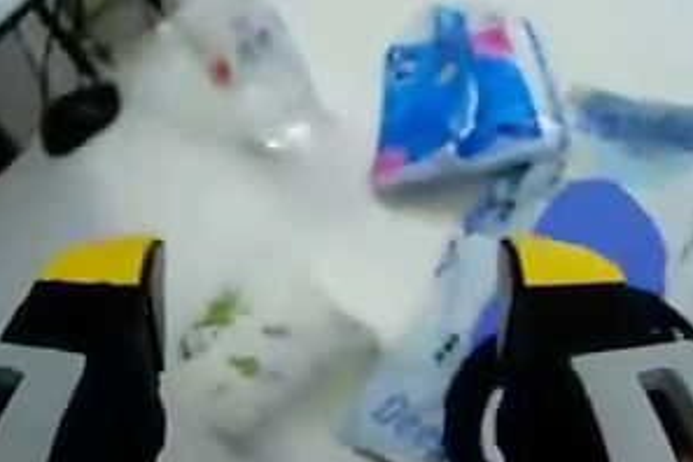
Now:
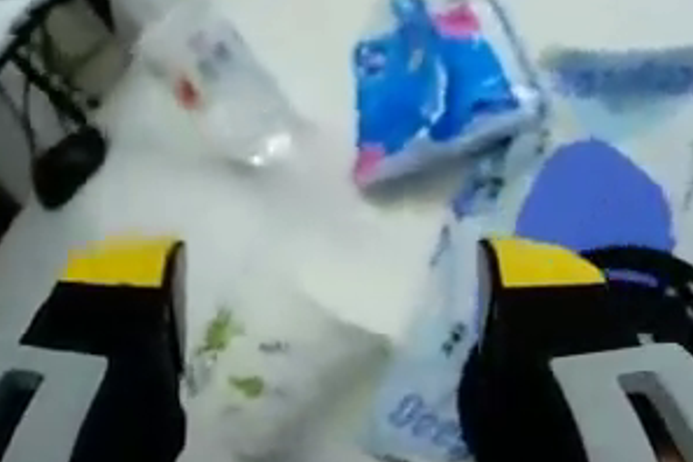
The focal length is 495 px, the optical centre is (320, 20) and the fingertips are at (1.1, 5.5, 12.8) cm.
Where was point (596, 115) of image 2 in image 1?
[614, 158]
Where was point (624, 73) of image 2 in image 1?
[646, 122]
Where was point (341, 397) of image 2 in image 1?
[330, 389]
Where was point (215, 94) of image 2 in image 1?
[250, 76]
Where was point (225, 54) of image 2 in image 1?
[266, 39]
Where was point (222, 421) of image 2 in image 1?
[213, 399]
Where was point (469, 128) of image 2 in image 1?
[492, 149]
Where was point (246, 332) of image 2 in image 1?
[251, 313]
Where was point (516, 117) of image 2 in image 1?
[537, 146]
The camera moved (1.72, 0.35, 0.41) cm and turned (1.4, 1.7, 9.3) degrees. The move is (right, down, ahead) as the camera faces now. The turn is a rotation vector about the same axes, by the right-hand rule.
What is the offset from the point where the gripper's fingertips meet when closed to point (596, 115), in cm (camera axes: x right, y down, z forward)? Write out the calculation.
In image 1: (614, 158)
Lens distortion: too large to triangulate
Depth: about 21.4 cm
Right of the camera: about 13.6 cm
Down from the camera: about 4.7 cm
Offset = (right, down, depth) - fingertips = (13.6, 4.7, 21.4) - (1.1, 5.5, 12.8) = (12.5, -0.8, 8.6) cm
Is that point where the fingertips would close? no
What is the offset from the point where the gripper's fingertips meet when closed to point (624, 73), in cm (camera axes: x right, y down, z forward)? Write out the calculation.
In image 1: (646, 122)
Lens distortion: too large to triangulate
Depth: about 20.9 cm
Right of the camera: about 14.9 cm
Down from the camera: about 2.6 cm
Offset = (right, down, depth) - fingertips = (14.9, 2.6, 20.9) - (1.1, 5.5, 12.8) = (13.8, -2.9, 8.1) cm
Is that point where the fingertips would close? no
